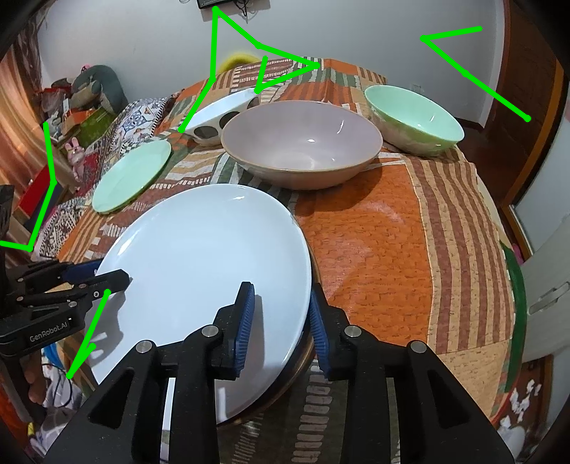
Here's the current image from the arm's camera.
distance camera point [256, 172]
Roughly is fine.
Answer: 172 millimeters
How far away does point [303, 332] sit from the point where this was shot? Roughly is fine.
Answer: 105 millimeters
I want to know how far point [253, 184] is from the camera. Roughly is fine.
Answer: 221 millimeters
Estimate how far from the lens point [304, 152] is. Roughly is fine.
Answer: 245 millimeters
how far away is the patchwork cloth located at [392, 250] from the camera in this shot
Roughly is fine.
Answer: 153 millimeters
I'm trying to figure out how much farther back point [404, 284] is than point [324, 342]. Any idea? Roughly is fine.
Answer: 59 millimeters
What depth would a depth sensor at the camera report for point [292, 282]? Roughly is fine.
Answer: 119 millimeters
